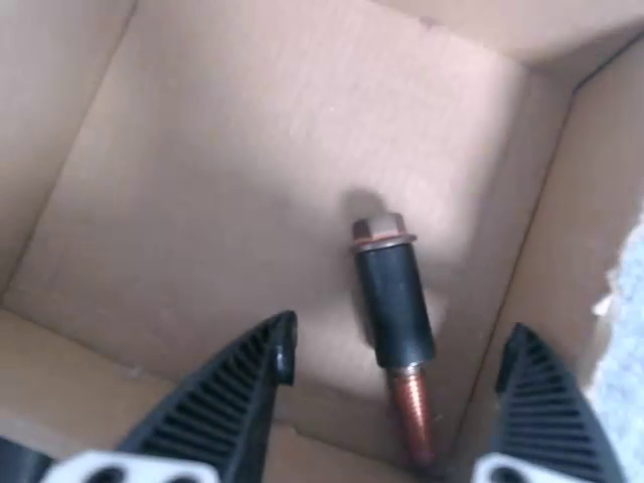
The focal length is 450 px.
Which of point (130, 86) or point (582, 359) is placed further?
point (130, 86)

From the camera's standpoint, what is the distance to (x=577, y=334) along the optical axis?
113 millimetres

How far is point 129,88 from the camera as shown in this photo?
14.8 cm

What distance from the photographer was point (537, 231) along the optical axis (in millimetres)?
146

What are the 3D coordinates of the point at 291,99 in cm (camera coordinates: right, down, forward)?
(-1.4, -4.7, 15.0)

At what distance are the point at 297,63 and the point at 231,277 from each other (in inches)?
2.90

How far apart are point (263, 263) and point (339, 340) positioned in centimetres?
3.5

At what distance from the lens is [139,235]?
0.143 meters

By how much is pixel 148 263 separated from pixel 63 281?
26 millimetres

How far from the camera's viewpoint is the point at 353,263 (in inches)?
5.75

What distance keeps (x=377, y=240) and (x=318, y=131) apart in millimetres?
44

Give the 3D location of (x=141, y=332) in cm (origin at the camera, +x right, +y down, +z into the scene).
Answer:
(-5.9, 2.8, 14.1)

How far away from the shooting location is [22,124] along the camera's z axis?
0.398 ft

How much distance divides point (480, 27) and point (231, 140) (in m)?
0.087

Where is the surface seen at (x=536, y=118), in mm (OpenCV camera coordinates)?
(69, -42, 154)

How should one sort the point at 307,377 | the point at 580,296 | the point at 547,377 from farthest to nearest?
1. the point at 307,377
2. the point at 580,296
3. the point at 547,377

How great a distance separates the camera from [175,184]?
0.477 ft

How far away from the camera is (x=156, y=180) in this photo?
14.5cm

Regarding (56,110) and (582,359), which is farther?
(56,110)

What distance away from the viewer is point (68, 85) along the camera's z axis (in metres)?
0.133

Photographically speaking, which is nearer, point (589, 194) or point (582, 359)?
point (582, 359)

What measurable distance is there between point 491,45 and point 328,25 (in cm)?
5.4

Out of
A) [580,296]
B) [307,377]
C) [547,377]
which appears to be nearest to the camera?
[547,377]
